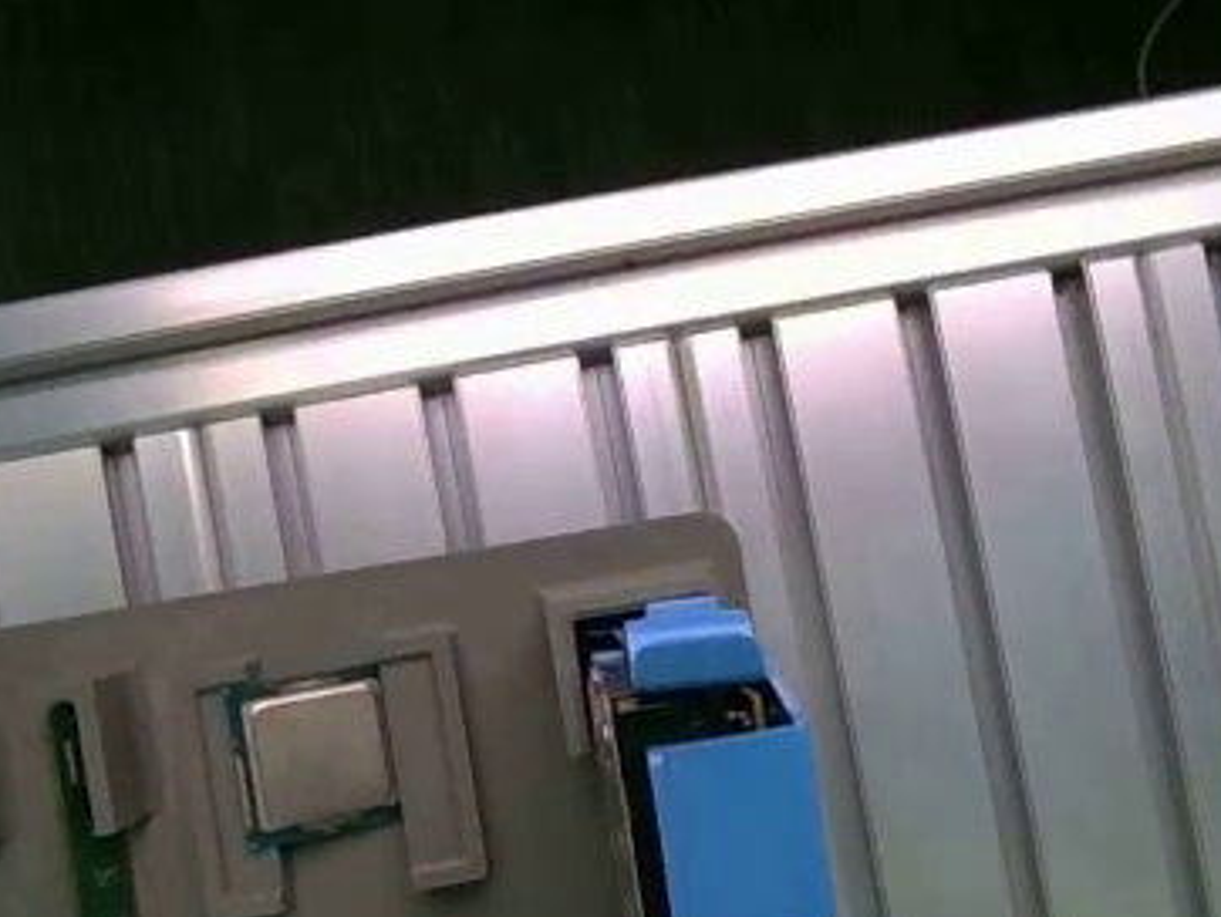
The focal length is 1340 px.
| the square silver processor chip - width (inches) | 1.2 |
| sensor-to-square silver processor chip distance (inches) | 12.0 |
